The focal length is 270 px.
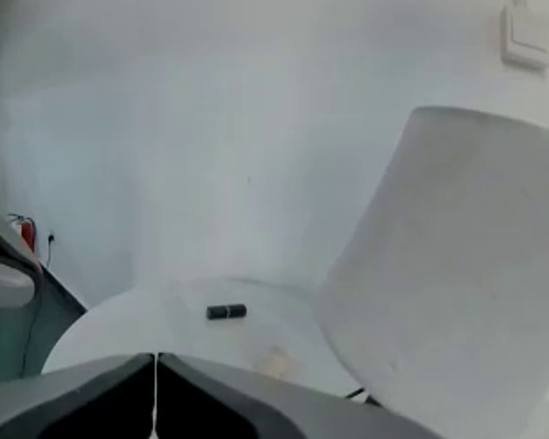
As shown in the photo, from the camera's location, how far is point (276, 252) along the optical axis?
0.694m

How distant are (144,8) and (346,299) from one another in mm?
1035

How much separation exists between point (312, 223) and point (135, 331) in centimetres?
43.6

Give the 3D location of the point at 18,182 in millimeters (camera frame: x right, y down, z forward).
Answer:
(-2000, -321, 1499)

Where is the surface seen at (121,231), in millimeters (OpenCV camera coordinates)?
(-609, 49, 974)

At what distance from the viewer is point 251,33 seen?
0.607m

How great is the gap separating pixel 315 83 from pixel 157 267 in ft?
2.516

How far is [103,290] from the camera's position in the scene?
1126 millimetres

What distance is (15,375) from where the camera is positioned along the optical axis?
822 mm

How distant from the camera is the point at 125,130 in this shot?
0.857m

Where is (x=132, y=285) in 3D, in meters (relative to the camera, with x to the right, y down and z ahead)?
(-0.573, 0.284, 0.999)

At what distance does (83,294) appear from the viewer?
4.125ft

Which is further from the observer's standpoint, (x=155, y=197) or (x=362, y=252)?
(x=155, y=197)

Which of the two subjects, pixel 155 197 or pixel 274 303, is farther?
pixel 155 197

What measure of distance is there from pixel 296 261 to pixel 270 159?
9.85 inches

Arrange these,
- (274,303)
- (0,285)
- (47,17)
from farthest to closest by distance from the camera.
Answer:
(47,17), (274,303), (0,285)

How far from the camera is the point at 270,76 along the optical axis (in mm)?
616

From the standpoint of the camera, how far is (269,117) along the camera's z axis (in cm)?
63.8

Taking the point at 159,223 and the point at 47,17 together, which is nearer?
the point at 159,223

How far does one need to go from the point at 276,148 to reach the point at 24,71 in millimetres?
1974

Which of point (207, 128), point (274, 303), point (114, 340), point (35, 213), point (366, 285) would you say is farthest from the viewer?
point (35, 213)

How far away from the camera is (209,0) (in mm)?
626

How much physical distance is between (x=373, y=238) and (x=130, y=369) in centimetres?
18.2
